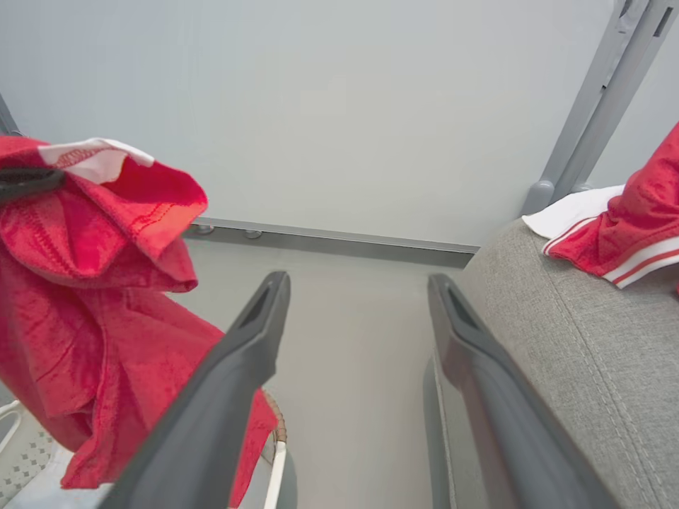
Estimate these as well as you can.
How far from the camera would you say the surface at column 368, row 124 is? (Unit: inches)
~22.2 in
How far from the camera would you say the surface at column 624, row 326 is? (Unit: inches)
~8.9 in
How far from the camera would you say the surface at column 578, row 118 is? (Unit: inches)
~20.6 in
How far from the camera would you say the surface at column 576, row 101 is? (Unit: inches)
~20.0 in
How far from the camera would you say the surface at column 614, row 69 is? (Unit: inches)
~18.7 in
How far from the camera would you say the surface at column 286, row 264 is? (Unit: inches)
~29.7 in
